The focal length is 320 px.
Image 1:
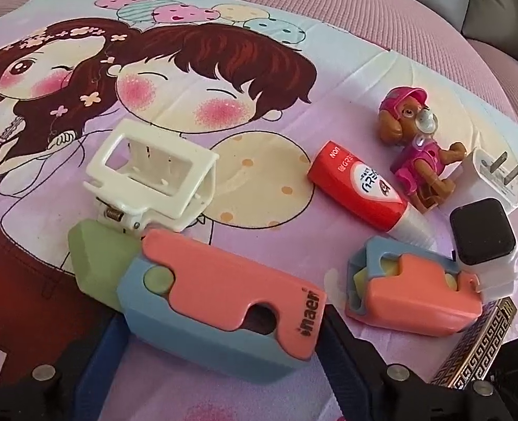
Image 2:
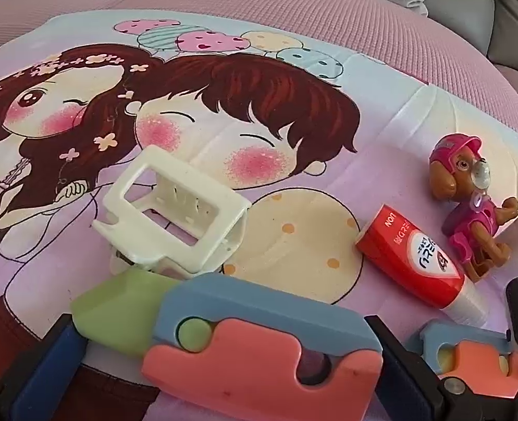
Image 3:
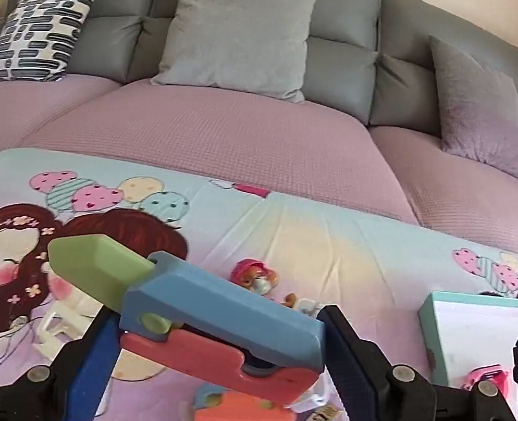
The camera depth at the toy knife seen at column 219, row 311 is 3.5 in.
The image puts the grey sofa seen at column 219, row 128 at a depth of 23.2 in.
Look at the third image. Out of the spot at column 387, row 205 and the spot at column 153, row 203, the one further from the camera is the spot at column 387, row 205.
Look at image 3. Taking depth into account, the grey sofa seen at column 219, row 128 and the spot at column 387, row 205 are 13.1 in apart.
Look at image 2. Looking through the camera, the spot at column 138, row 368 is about 3.7 in away.
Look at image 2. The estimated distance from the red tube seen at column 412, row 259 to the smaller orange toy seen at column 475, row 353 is 1.9 in.
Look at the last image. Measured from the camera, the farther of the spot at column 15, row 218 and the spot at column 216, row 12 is the spot at column 216, row 12.
